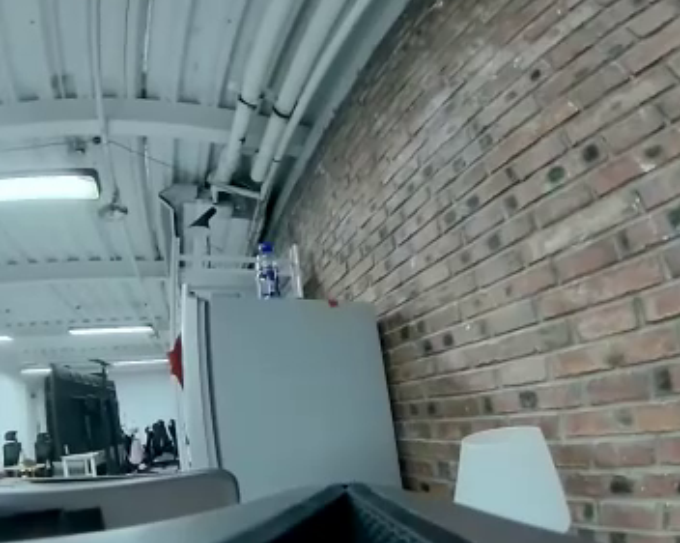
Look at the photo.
closer one (pixel (163, 416), the lamp near (510, 474)) = lamp near (510, 474)
deeper object, pixel (281, 180) vs pixel (373, 482) = pixel (281, 180)
pixel (109, 267) camera range (m) = 2.737
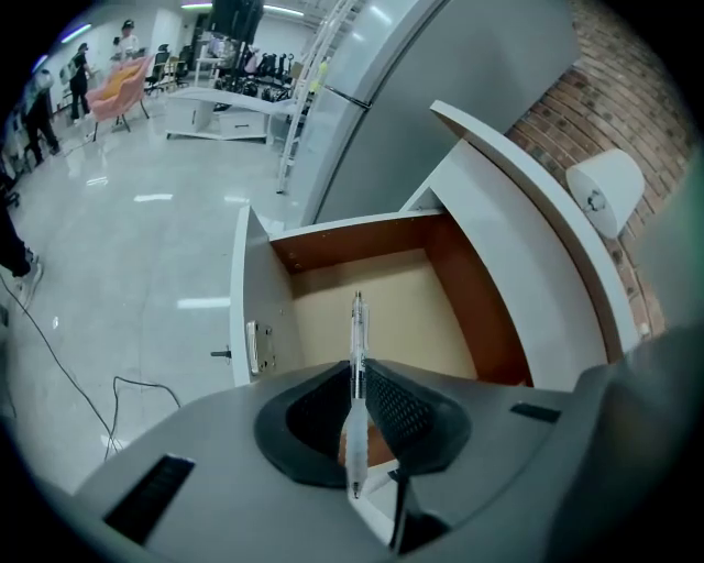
closer one (pixel (222, 210), pixel (460, 349)) = pixel (460, 349)
deeper object, pixel (300, 141) vs pixel (234, 274) = pixel (300, 141)
pixel (419, 361) camera range (m) = 0.232
